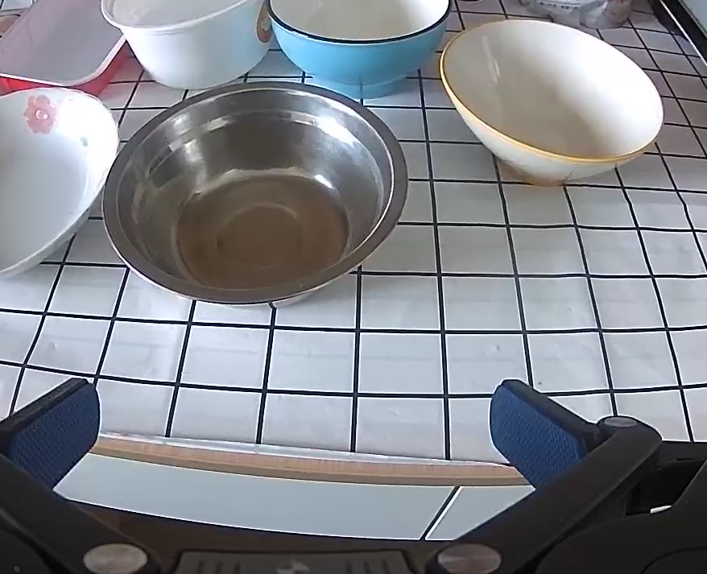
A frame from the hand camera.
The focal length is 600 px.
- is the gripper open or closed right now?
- open
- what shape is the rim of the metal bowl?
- round
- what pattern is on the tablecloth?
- black grid lines on white
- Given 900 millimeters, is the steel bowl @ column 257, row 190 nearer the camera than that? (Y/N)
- Y
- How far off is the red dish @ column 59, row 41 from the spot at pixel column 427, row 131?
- They're about 360 millimeters apart.
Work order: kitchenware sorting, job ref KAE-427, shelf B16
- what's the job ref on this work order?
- The job ref is KAE-427.
